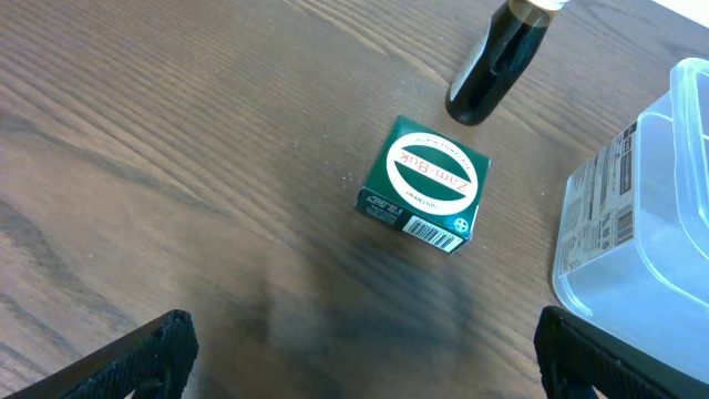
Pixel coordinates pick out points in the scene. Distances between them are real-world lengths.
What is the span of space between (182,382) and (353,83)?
22.2cm

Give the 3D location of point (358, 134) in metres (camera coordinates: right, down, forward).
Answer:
(0.001, -0.044, 0.241)

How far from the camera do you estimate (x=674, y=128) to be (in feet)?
0.52

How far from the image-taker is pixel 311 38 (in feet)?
0.91

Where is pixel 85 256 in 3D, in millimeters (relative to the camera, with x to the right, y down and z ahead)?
(-129, 27, 169)

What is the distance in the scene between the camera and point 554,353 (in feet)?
0.28

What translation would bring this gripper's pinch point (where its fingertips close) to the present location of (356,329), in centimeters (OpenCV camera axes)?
(0.0, 3.1, 8.6)

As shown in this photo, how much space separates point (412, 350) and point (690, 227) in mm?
126

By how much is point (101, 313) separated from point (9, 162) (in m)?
0.10

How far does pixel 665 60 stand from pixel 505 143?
0.28m

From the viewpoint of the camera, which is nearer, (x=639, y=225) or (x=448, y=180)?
(x=639, y=225)

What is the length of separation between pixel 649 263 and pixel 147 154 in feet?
0.83

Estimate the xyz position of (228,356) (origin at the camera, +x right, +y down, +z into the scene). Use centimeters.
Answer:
(-5.8, 7.1, 16.3)

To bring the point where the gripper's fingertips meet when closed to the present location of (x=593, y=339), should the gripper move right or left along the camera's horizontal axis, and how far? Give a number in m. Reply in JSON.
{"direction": "right", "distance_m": 0.050}

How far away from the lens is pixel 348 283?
19.1 cm

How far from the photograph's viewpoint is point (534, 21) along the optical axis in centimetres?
20.0

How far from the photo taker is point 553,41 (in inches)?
13.97

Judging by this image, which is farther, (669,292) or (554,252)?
(554,252)

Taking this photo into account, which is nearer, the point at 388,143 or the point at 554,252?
the point at 388,143

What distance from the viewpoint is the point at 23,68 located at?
0.21 meters

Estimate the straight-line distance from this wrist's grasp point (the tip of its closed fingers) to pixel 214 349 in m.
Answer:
0.10

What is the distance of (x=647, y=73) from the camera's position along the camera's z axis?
367mm

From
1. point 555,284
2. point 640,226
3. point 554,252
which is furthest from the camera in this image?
point 554,252

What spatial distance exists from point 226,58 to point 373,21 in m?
0.13

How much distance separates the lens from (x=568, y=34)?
14.53 inches

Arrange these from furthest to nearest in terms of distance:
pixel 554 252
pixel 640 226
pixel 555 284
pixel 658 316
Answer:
pixel 554 252
pixel 555 284
pixel 658 316
pixel 640 226

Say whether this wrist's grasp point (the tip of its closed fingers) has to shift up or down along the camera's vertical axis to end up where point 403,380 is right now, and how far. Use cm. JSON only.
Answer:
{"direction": "down", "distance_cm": 5.4}
